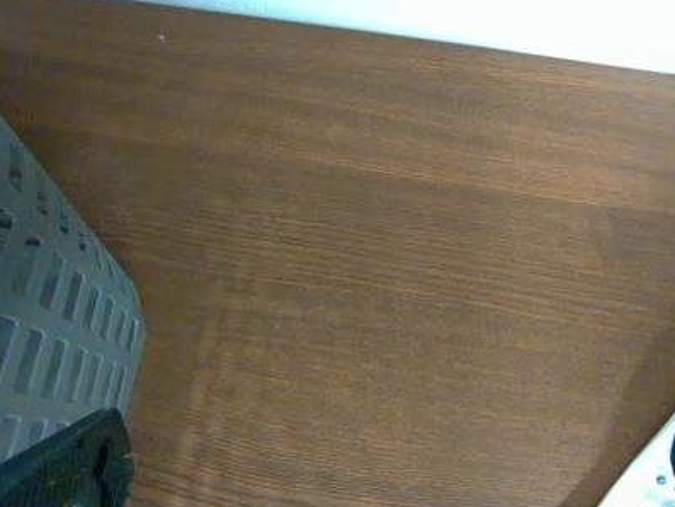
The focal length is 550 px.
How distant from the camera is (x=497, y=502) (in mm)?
370

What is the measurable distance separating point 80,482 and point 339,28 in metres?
0.504

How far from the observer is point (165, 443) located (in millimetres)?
406

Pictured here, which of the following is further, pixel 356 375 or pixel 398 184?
pixel 398 184

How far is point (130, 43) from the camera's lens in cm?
53.5

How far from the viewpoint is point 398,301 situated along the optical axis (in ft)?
1.398

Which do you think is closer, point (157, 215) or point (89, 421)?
point (89, 421)

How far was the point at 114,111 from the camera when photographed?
0.509m

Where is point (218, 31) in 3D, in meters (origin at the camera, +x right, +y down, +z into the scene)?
(-0.111, -0.210, 0.533)

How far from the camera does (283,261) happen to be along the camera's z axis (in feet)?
1.464

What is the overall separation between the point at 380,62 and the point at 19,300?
1.202 feet

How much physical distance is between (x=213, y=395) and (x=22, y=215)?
0.209 m

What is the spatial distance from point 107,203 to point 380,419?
282mm

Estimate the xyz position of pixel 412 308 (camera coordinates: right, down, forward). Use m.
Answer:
(0.059, 0.042, 0.424)

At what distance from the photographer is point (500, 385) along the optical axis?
397mm

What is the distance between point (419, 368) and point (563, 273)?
13.9 centimetres

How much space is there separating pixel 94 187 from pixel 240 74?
16.0 centimetres

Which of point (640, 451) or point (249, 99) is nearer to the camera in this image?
point (640, 451)

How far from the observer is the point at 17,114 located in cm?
51.6

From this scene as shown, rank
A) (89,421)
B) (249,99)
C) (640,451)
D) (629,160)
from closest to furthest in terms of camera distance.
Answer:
(89,421)
(640,451)
(629,160)
(249,99)

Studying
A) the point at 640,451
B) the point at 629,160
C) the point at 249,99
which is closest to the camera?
the point at 640,451

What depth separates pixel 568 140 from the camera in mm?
463

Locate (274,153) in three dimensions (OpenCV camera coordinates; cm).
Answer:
(-5.2, -8.5, 48.1)
